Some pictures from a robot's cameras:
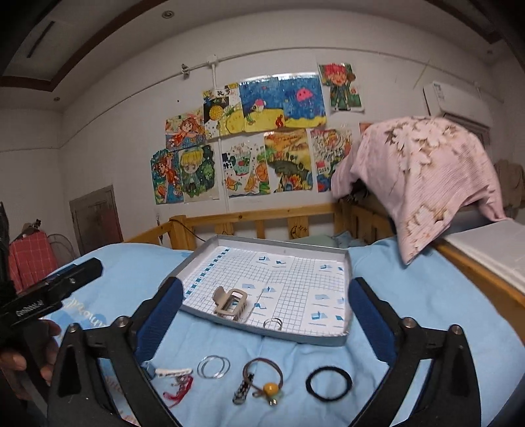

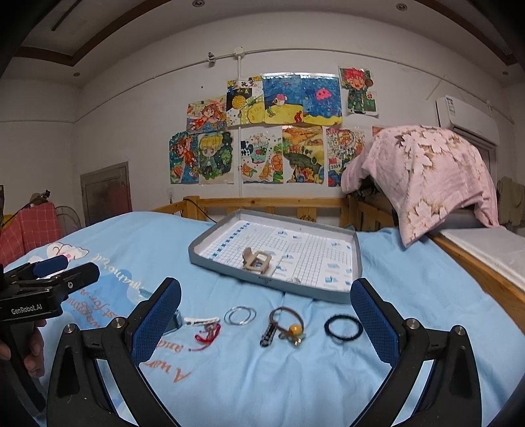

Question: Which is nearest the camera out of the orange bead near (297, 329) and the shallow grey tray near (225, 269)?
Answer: the orange bead

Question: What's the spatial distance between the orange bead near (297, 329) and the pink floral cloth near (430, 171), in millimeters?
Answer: roughly 513 millimetres

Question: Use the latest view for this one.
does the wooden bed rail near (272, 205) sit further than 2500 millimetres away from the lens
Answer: no

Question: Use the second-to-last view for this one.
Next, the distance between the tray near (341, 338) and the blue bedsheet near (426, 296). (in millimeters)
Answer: roughly 162 millimetres

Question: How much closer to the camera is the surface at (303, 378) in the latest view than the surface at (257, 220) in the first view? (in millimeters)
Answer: 1016 millimetres

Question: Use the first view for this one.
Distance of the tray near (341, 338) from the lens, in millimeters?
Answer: roughly 231 millimetres

